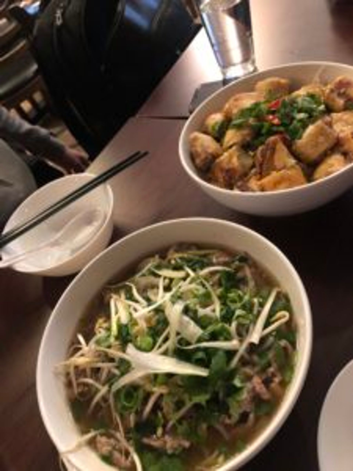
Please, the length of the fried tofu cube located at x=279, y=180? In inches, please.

About 2 in.

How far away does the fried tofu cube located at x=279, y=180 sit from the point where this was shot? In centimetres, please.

About 69 cm.

